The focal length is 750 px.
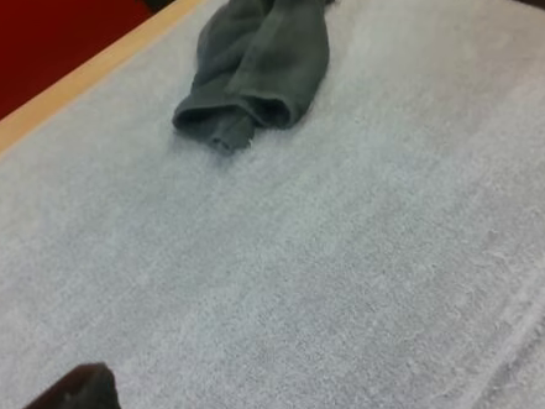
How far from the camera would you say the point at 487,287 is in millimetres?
480

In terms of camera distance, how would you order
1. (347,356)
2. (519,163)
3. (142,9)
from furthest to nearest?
(142,9) > (519,163) > (347,356)

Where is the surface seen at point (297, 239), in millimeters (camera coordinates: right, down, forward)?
(18, 25, 534)

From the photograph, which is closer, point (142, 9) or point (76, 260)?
point (76, 260)

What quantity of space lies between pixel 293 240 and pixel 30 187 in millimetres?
227

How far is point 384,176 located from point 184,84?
216 mm

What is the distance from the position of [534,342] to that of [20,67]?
0.790m

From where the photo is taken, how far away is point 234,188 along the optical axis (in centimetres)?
58.0

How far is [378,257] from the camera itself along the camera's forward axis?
1.675 ft

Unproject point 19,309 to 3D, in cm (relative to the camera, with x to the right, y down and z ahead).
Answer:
(-17.4, 7.3, 53.0)

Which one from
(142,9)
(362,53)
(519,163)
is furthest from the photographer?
(142,9)

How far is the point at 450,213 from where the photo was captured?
1.735ft

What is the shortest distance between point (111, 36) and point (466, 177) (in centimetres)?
69.2

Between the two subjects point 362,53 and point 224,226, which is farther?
point 362,53

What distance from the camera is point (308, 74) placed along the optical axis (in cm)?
64.5

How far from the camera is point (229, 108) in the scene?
24.22 inches

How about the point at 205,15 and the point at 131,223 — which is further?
the point at 205,15

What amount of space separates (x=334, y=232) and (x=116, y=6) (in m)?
0.676

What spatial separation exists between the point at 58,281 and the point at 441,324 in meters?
0.269

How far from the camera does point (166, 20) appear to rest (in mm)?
753

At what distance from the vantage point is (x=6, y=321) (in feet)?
1.721

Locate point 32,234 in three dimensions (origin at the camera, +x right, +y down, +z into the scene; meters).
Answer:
(-0.180, 0.023, 0.580)

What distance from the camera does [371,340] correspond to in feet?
1.528
